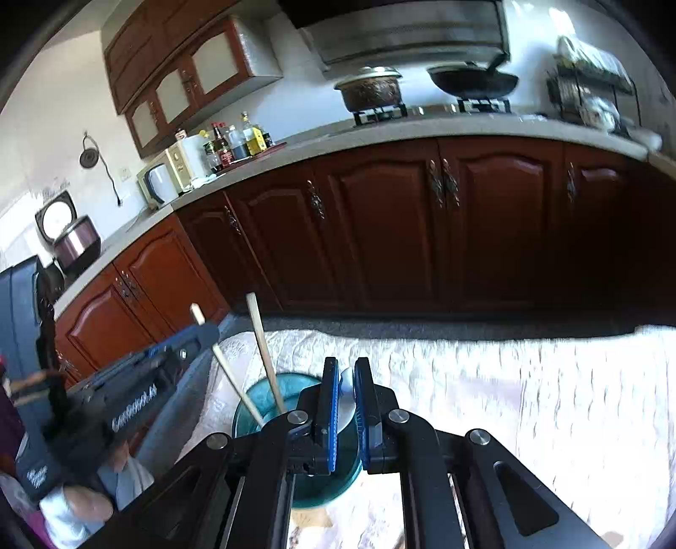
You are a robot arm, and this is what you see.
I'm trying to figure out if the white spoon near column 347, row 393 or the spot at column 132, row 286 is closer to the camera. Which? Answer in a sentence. Of the two, the white spoon near column 347, row 393 and the spot at column 132, row 286, the one nearest the camera is the white spoon near column 347, row 393.
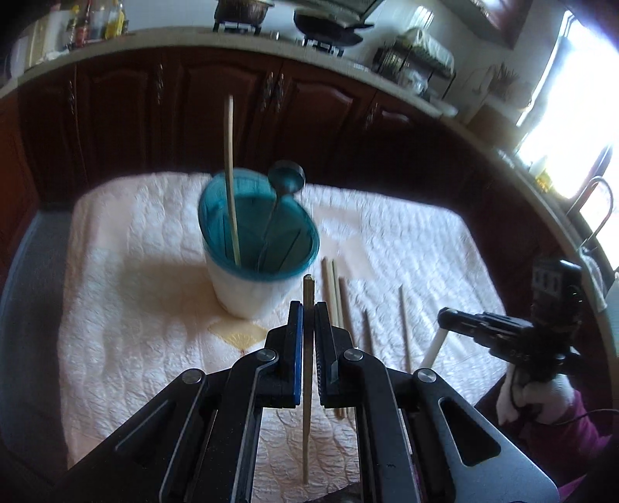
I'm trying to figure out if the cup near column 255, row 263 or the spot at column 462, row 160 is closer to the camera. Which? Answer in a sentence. Of the two, the cup near column 255, row 263 and the spot at column 462, row 160, the one nearest the camera is the cup near column 255, row 263.
